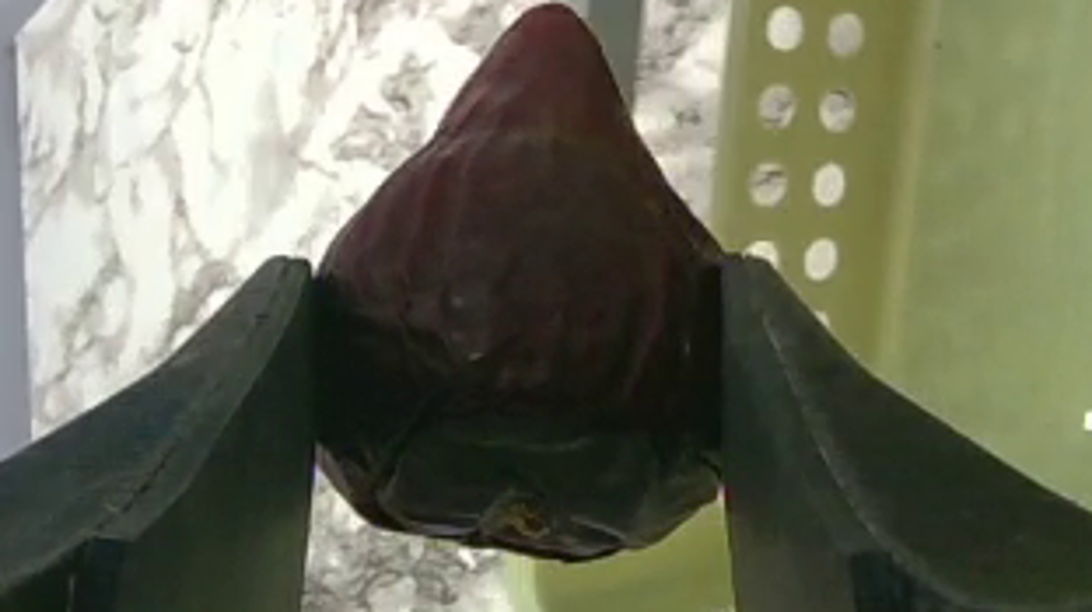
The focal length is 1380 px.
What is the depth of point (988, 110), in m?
0.264
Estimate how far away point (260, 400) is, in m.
0.108
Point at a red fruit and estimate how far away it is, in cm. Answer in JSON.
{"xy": [519, 326], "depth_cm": 12.8}
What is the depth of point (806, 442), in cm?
9.3
